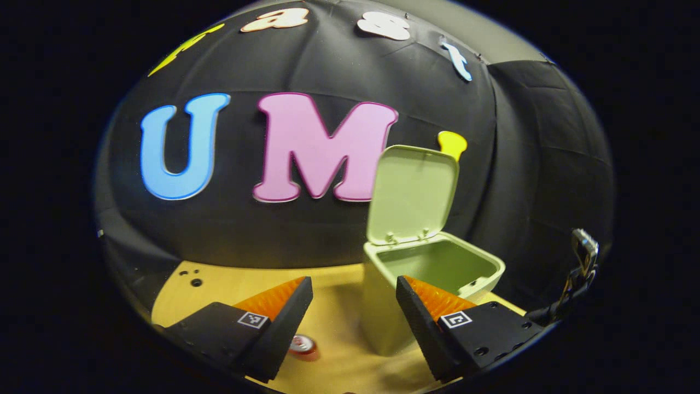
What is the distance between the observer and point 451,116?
0.422 m

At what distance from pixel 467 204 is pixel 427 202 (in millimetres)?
397

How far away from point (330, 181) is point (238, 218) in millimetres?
278

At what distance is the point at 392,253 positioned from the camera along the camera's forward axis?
1.019ft

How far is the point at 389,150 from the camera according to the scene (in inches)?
9.81

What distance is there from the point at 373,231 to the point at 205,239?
19.68 inches

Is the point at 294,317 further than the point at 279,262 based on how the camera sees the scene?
No

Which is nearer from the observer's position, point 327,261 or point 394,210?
point 394,210

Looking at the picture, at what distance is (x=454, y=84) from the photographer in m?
0.373

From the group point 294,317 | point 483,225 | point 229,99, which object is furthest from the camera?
point 483,225

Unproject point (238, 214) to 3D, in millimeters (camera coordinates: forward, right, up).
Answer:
(399, -301, -38)

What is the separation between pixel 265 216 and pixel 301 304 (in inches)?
14.57

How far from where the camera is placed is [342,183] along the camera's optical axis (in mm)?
446

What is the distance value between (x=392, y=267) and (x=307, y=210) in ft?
0.879

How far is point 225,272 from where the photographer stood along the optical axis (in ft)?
1.561

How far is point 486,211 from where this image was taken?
1.862ft

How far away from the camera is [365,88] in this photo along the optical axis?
0.369m

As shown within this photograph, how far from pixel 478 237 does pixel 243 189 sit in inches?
34.53

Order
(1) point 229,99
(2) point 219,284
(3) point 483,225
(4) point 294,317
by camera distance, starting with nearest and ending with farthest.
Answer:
(4) point 294,317 → (1) point 229,99 → (2) point 219,284 → (3) point 483,225

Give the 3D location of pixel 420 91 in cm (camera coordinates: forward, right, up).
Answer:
(37.5, 20.0, 35.7)

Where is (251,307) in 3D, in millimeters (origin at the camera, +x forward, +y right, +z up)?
(81, -65, -79)

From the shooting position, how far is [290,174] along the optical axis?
40.3 cm

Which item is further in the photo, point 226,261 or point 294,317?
point 226,261
